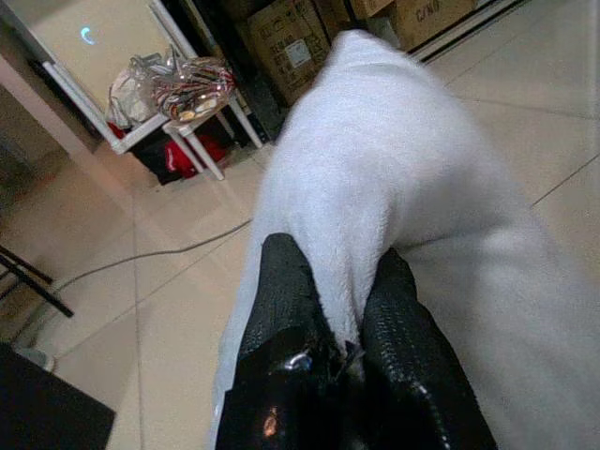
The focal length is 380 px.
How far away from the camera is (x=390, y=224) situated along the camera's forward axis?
72mm

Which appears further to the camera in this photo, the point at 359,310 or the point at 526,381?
the point at 526,381

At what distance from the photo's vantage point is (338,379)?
59 mm

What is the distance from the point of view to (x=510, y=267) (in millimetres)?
110

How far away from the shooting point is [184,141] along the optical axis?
1518mm

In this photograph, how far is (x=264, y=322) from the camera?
6.0 cm

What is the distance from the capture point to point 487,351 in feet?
0.333

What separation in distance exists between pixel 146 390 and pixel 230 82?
960 mm

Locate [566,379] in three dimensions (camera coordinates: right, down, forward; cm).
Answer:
(6.8, 4.1, 9.9)

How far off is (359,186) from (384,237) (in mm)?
11

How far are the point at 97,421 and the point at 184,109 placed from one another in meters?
0.930

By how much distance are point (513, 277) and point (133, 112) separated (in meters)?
1.726

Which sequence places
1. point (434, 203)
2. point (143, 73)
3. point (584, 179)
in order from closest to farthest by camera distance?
point (434, 203) < point (584, 179) < point (143, 73)

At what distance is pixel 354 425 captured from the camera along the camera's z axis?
0.060 m

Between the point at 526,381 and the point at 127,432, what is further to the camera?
the point at 127,432

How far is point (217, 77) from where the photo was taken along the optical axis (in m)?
1.278

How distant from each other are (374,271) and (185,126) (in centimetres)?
136.9

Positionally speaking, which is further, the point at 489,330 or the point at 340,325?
the point at 489,330

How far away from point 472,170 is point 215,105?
4.157 feet

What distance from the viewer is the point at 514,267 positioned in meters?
0.110

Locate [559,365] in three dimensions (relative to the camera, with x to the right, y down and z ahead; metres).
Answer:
(0.067, 0.037, 0.099)

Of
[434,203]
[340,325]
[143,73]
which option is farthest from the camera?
[143,73]

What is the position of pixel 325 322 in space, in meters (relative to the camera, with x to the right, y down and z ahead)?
(0.004, 0.016, 0.062)
